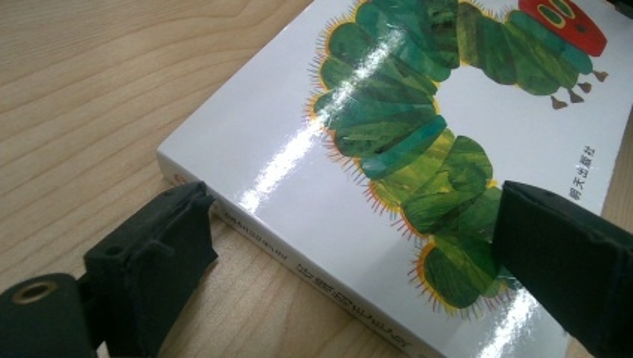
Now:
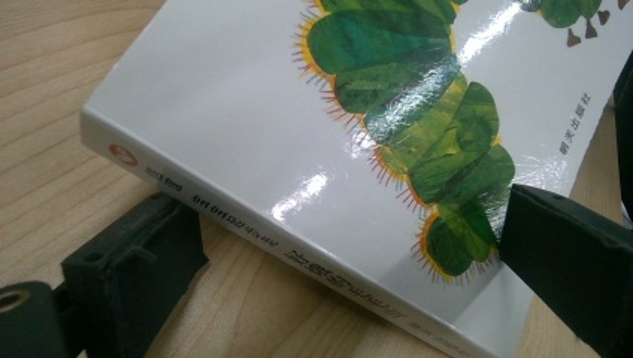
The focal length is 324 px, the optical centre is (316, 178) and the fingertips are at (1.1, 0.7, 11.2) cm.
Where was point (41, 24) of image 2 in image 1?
[111, 37]
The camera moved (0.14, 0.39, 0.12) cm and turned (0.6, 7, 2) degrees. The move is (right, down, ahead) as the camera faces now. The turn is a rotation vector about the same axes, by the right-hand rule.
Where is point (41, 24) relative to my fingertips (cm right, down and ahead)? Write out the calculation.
In image 1: (111, 37)
Lens distortion: small, but the point shifts too little to triangulate reliably
Depth ≈ 12.2 cm
Right of the camera = (x − centre x) × depth / focal length = (41 − 316) × 12.2 / 324 = -10.4 cm
Down from the camera = (y − centre y) × depth / focal length = (24 − 178) × 12.2 / 324 = -5.8 cm
From the fingertips = (right, down, depth) − fingertips = (-10.4, -5.8, 12.2) − (1.1, 0.7, 11.2) = (-11.5, -6.5, 1.0) cm
Is that point where the fingertips would close? no
